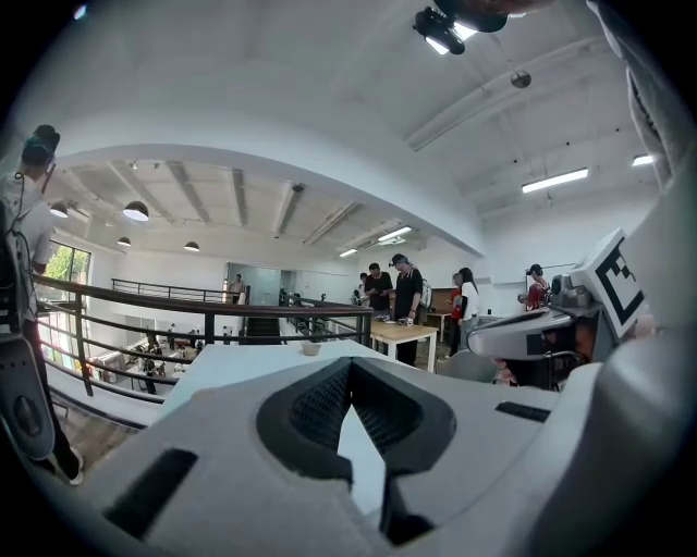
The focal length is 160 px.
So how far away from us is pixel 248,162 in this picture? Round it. 106cm
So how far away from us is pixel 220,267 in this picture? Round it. 498cm
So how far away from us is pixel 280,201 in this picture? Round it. 437cm
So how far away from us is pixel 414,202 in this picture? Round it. 188cm
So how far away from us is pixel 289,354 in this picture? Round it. 84cm
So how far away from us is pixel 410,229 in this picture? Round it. 384cm
